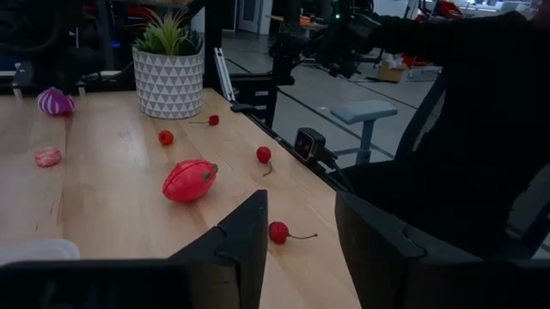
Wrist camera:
the cherry at pixel (x=279, y=233) in-plane end effector correction: left: 0.3 inches, down: 5.1 inches
the cherry at pixel (x=279, y=233) forward offset from the fingertips along the approach axis: 6.6 inches
